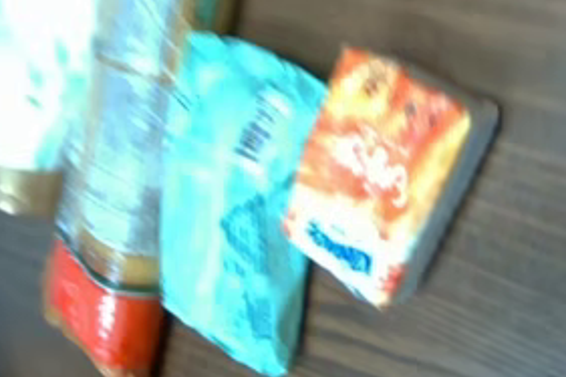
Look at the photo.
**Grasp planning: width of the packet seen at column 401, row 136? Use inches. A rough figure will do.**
2 inches

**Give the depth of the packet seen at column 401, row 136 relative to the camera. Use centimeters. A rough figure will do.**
21 centimeters

